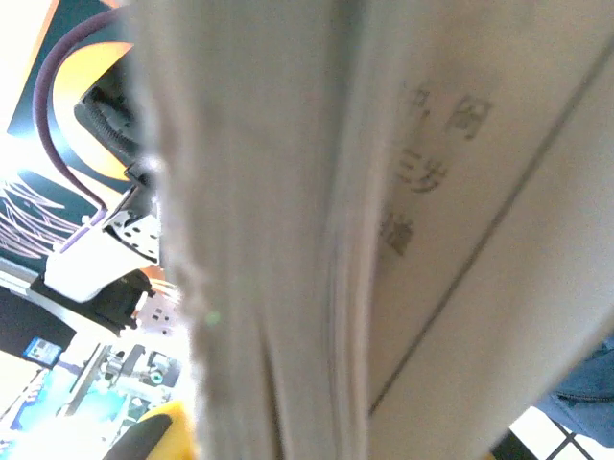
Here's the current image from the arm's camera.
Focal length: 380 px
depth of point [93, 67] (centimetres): 60
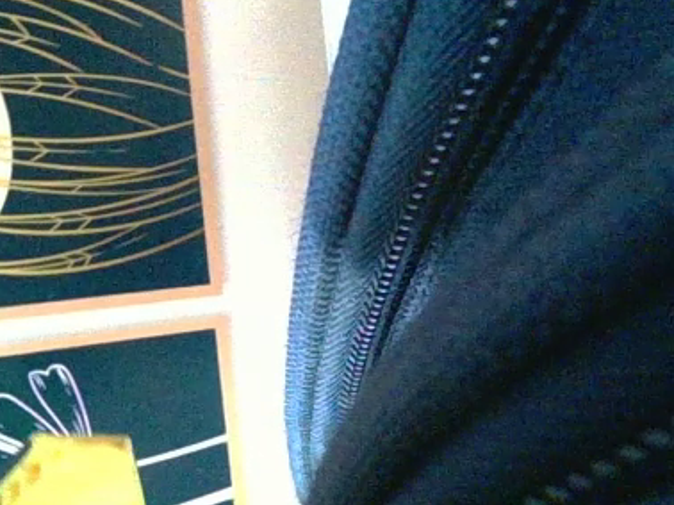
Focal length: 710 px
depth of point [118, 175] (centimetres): 64
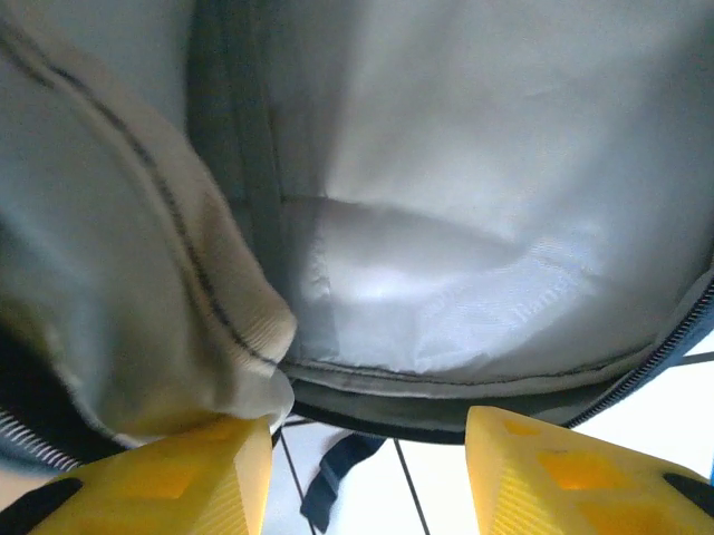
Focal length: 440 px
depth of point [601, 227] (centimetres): 20
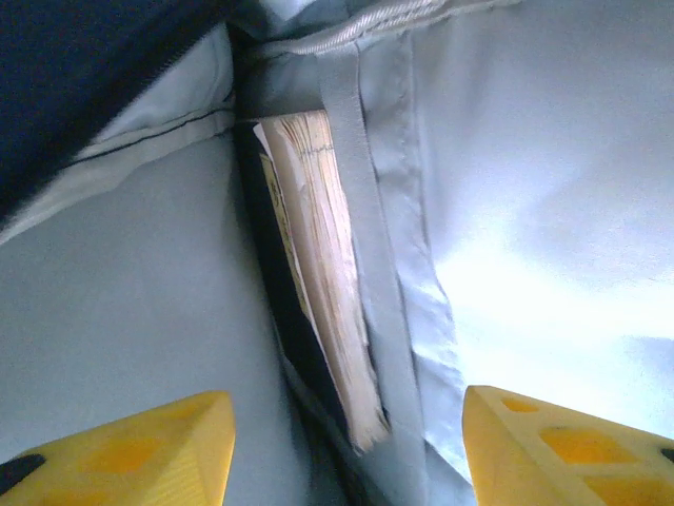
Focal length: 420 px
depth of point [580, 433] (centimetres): 7
